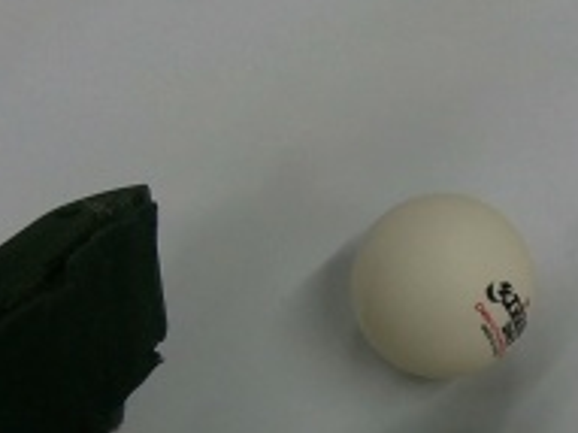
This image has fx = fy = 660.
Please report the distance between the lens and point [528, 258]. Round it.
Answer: About 13 centimetres from the camera.
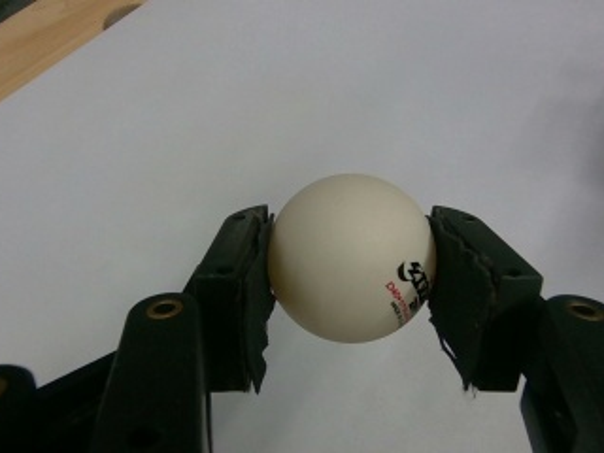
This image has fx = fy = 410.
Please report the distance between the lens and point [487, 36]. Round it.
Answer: About 32 centimetres from the camera.
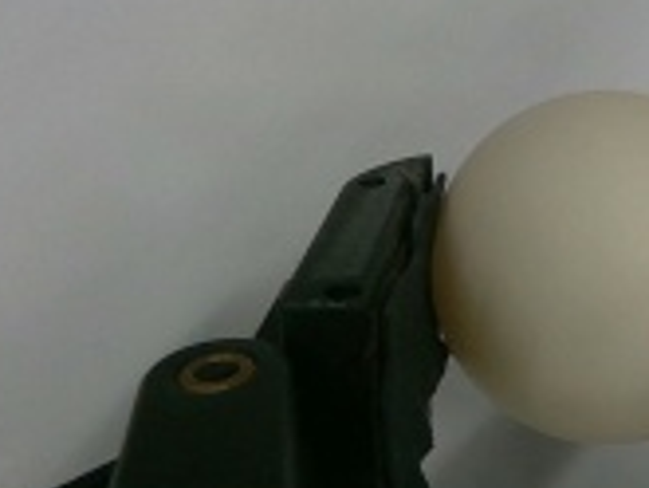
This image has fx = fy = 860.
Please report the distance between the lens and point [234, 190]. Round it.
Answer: About 16 centimetres from the camera.
